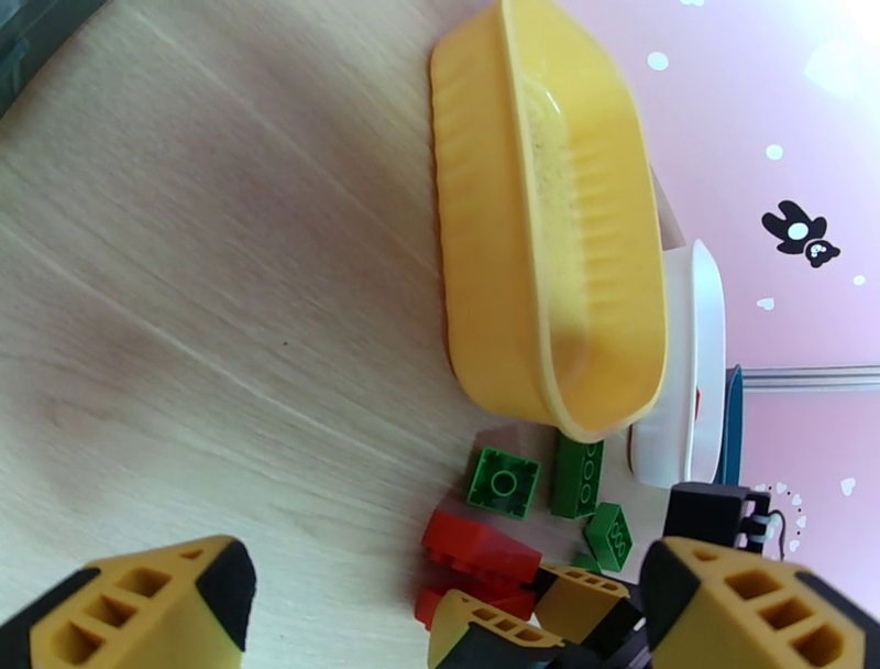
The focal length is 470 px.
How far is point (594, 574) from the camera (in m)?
0.231
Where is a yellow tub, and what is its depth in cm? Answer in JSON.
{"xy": [499, 91], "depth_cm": 17.7}
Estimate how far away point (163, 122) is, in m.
0.128
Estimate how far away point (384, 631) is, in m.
0.192
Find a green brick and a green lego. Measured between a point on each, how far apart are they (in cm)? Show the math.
Green brick: at (505, 479), depth ≈ 23.2 cm
Green lego: at (579, 461), depth ≈ 28.2 cm
Offset across the image ≈ 5.5 cm
Depth offset = 28.2 - 23.2 = 5.0 cm
Distance = √(offset across the image² + depth offset²) = √(5.5² + 5.0²) = 7.4 cm
